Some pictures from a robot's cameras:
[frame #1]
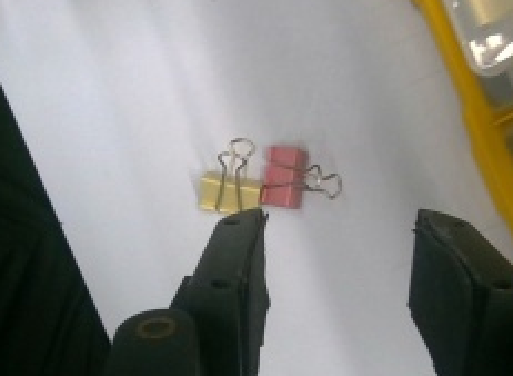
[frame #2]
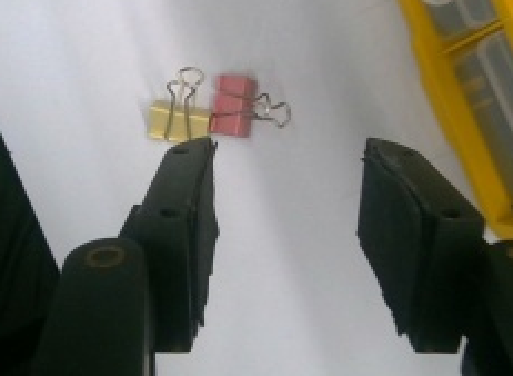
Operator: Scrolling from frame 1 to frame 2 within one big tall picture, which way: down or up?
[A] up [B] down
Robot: B
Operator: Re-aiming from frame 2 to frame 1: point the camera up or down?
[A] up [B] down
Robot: A
